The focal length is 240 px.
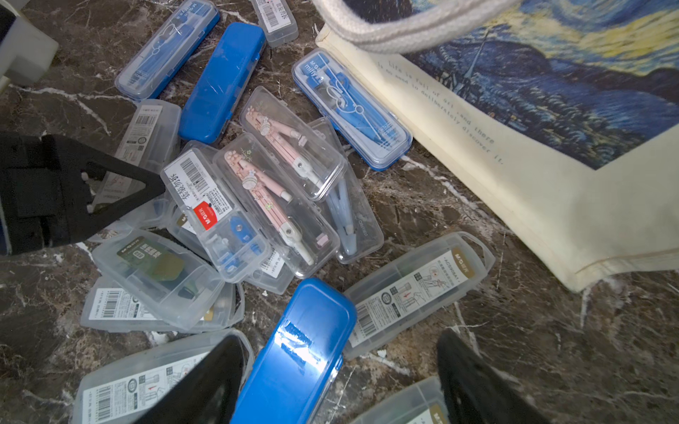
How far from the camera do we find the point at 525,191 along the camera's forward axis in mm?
196

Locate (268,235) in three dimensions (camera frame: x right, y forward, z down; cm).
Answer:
(-5.9, 20.0, 2.0)

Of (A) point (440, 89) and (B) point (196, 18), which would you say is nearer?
(A) point (440, 89)

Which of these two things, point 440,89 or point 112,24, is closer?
point 440,89

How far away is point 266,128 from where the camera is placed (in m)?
0.235

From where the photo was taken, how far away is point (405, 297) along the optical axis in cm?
18.5

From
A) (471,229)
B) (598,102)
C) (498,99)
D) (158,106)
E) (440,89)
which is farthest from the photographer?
(158,106)

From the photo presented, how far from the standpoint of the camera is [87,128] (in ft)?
0.953

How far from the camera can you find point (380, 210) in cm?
22.7

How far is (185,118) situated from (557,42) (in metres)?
0.319

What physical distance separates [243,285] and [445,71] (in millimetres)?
234

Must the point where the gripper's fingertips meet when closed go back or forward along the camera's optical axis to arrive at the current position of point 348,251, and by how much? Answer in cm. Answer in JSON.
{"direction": "forward", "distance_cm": 11.0}

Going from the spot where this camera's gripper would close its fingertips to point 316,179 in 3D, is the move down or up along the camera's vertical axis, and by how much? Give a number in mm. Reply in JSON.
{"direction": "up", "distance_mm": 76}

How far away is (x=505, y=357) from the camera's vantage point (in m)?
0.184

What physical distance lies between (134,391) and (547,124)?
1.133 feet

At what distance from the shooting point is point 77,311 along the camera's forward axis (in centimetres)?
22.2

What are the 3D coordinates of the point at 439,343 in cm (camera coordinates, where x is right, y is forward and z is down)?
(4.0, 9.3, 4.9)

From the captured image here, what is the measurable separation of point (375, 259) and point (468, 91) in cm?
14.3

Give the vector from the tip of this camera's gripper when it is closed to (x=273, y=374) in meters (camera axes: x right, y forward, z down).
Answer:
(-0.046, 0.072, 0.057)

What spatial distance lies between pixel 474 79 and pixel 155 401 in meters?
0.320

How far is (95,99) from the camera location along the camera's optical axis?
0.304 metres

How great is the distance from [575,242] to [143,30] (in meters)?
0.556

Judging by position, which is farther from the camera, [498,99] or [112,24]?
[112,24]

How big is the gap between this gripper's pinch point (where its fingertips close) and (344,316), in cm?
7.5

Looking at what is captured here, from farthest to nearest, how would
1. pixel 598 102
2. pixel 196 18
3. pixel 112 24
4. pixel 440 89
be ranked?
pixel 112 24, pixel 196 18, pixel 440 89, pixel 598 102

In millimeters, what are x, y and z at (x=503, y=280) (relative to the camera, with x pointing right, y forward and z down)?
(140, 200, 55)

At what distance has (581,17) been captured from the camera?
0.379ft
